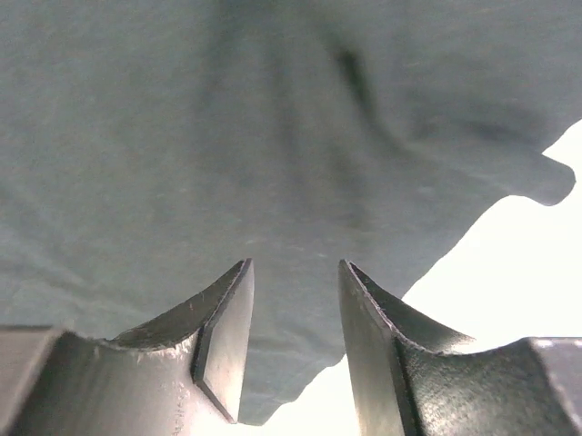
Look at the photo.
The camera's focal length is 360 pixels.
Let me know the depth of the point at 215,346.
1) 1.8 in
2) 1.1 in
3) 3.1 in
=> 3
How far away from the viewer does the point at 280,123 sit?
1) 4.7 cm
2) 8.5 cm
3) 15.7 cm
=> 3
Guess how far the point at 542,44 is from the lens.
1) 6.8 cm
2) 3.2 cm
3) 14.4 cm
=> 3
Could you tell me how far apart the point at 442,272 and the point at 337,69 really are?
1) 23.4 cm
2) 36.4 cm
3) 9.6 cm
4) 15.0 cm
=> 4
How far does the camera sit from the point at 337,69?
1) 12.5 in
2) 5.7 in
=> 2
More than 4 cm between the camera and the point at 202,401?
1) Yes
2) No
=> 1
